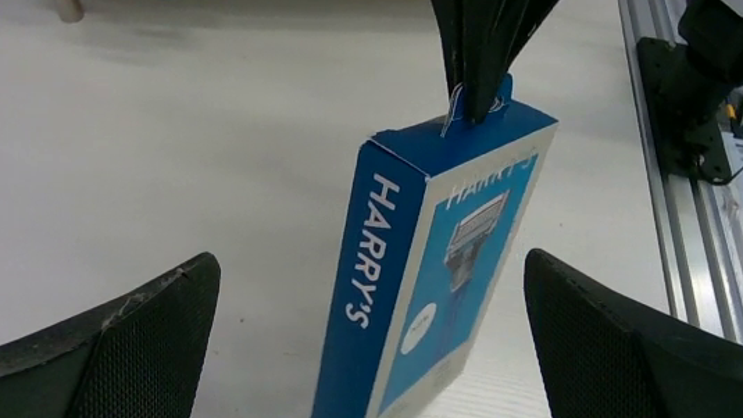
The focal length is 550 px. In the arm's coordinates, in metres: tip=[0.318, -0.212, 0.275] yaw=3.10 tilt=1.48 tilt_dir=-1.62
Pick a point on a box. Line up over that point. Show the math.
Box: pixel (442, 189)
Where the gripper would land: (352, 388)
Gap right in the image ≈ 0.029 m
Gap up in the image ≈ 0.047 m
Image right, in the arm's axes = (cos(yaw), sin(yaw)) = (cos(3.10), sin(3.10)) = (-0.999, 0.042)
Image up, in the arm's axes = (-sin(yaw), cos(yaw)) = (-0.042, -0.999)
Move = gap right × image right + gap up × image up = 0.029 × (-0.999, 0.042) + 0.047 × (-0.042, -0.999) = (-0.031, -0.046) m
Target = tip + move = (0.318, -0.212) + (-0.031, -0.046) = (0.287, -0.258) m
Distance to move = √((-0.031)² + (-0.046)²) = 0.055 m
Lined up before moving (within 0.02 m)? 0.055 ≥ 0.02, so no
